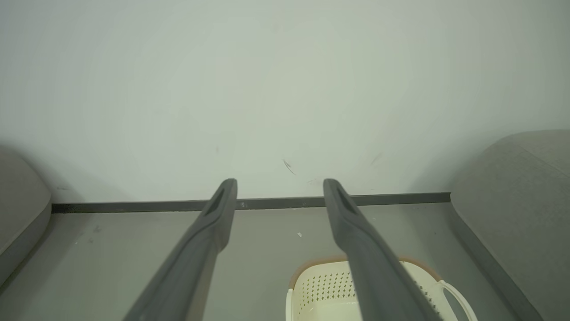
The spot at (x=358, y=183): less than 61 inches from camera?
yep
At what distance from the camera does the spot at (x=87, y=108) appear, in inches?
~21.3 inches
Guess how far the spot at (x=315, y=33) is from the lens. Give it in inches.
~17.7 inches
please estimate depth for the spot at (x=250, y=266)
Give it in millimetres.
~566 millimetres
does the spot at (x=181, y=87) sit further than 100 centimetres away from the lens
nope
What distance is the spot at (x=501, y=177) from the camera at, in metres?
~0.445 metres
